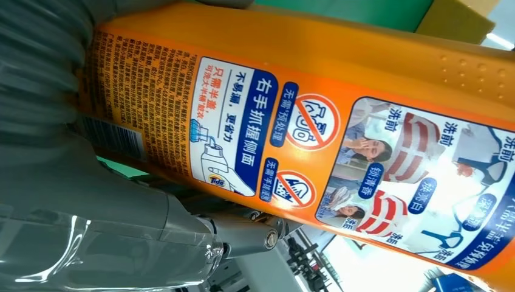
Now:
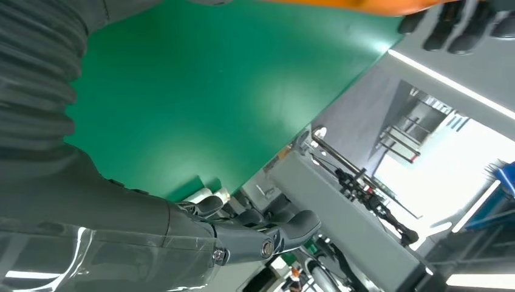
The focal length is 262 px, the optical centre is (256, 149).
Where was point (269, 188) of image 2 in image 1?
hidden
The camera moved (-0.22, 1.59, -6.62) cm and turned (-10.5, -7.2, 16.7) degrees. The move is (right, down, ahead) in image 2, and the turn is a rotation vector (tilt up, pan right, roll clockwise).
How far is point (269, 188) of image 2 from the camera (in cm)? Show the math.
In image 1: hidden, so can't triangulate
Estimated depth ≈ 152.4 cm
